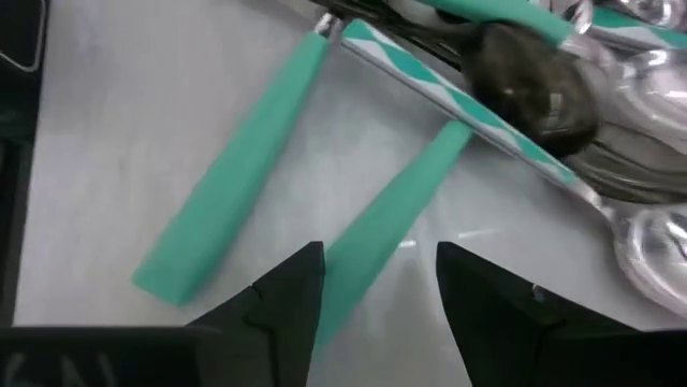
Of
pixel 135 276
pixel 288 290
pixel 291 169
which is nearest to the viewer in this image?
pixel 288 290

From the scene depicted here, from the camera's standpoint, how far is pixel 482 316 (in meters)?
0.077

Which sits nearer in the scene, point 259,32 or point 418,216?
point 418,216

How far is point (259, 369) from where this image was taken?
51 millimetres

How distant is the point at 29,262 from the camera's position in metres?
0.116

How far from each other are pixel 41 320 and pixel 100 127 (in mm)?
70

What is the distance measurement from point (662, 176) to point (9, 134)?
9.61 inches

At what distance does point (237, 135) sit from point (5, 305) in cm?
9.6

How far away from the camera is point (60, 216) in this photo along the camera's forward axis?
4.77 inches

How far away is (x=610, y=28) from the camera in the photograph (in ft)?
0.481

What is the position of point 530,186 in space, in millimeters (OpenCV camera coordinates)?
(72, -3, 134)

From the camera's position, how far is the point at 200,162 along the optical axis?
0.425 feet

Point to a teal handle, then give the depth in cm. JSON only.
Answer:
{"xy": [388, 232], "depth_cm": 11.6}

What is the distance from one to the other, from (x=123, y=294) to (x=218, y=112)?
0.240ft

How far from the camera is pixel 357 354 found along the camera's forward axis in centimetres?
11.4

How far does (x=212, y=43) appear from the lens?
145 millimetres

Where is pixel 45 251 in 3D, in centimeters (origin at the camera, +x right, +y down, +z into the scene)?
(-10.3, 1.9, 11.8)

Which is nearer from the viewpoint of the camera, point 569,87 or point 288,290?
point 288,290
